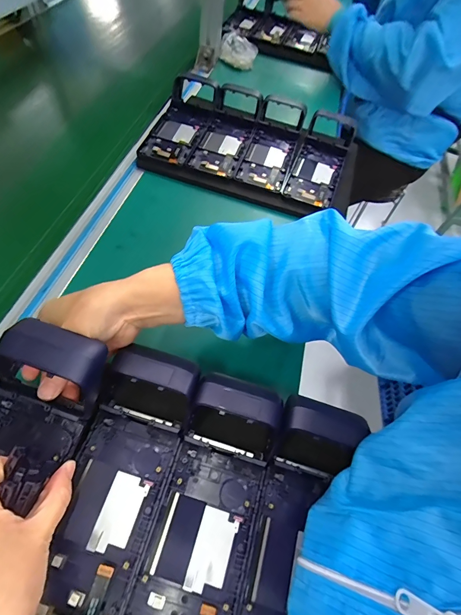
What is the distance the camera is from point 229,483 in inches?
11.67

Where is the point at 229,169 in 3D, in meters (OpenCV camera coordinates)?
(-0.001, -0.225, 0.544)

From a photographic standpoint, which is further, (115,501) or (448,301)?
(115,501)

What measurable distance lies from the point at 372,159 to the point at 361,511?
1.031 metres

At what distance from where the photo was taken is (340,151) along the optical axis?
0.594 m

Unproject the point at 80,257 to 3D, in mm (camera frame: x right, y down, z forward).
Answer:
(-195, -65, 433)

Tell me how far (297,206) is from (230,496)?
0.413 m

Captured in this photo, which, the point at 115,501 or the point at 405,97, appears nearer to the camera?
the point at 115,501

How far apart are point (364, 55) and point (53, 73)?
0.783 meters

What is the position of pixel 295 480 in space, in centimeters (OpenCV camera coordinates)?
(5.9, 15.9, 30.6)

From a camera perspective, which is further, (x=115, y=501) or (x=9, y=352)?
(x=115, y=501)

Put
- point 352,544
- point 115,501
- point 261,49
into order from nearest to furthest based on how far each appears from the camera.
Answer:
point 352,544
point 115,501
point 261,49

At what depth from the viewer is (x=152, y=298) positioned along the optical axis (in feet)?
0.932

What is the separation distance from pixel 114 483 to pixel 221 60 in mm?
891

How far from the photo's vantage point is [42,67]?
84.3 cm

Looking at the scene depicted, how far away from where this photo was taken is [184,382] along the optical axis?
0.972 feet

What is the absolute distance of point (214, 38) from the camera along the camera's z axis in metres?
0.730

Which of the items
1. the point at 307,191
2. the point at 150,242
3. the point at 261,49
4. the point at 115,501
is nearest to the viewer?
the point at 115,501

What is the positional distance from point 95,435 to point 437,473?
0.270 meters

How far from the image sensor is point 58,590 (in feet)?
0.799

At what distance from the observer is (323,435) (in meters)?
0.286

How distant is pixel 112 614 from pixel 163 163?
54.1 cm

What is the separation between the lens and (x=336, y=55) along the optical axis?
0.750 meters
